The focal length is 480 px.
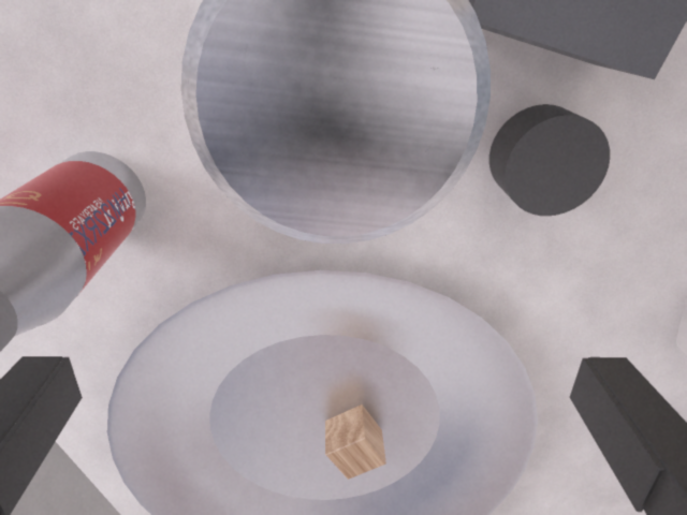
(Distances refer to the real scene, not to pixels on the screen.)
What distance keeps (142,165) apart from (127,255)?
0.051 m

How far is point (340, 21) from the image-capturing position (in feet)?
0.301

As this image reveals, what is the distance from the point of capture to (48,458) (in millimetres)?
624

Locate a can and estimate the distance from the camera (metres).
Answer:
[335, 108], 0.100 metres

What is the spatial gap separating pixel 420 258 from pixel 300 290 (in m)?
0.067

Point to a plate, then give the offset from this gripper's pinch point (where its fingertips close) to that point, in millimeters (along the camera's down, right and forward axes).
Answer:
[303, 366], offset (42, -21, 195)

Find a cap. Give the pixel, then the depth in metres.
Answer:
(549, 159), 0.208 metres

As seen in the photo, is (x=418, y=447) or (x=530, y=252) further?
(x=418, y=447)

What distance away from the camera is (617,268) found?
0.264 m

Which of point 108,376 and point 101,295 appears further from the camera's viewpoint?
point 108,376

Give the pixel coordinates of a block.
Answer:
[354, 442]

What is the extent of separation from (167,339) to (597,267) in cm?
23.4

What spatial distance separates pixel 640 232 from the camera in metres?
0.253

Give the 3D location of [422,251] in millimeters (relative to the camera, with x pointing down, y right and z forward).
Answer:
(-3, 42, 255)

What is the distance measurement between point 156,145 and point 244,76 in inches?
5.72

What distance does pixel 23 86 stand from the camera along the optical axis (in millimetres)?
210

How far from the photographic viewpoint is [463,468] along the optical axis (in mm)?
320

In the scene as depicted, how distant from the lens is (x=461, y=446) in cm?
31.4

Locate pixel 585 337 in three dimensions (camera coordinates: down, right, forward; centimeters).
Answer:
(4.8, 14.4, 28.6)

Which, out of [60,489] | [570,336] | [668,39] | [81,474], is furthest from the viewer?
[81,474]

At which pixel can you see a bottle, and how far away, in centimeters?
[61,236], 16.7 centimeters

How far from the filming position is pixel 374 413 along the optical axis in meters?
0.305
